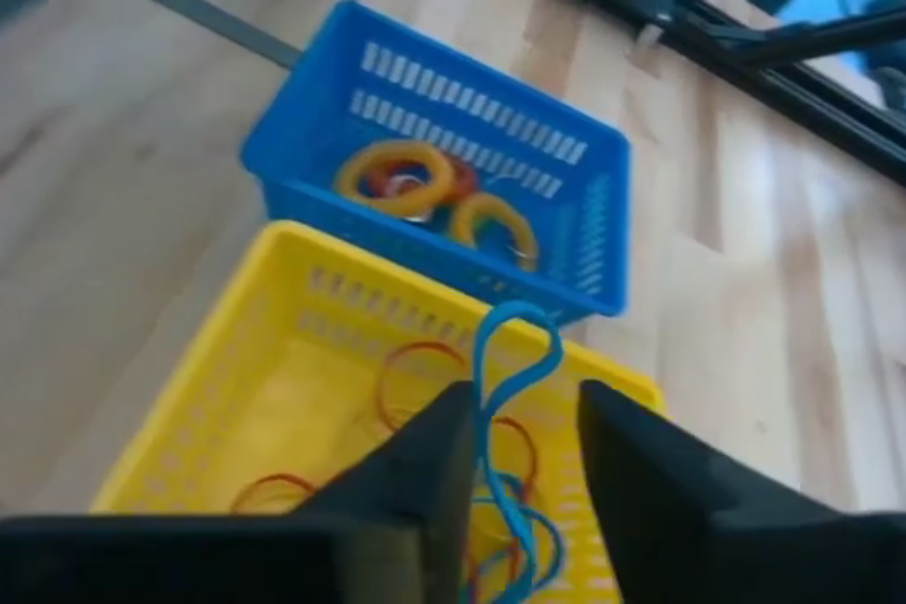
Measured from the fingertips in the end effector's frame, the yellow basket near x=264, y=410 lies 0.089 m to the left, 0.047 m down and 0.075 m forward.
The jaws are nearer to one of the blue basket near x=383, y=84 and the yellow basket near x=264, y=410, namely the yellow basket.
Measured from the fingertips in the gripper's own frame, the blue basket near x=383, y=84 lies 0.059 m to the left, 0.067 m up and 0.191 m forward.
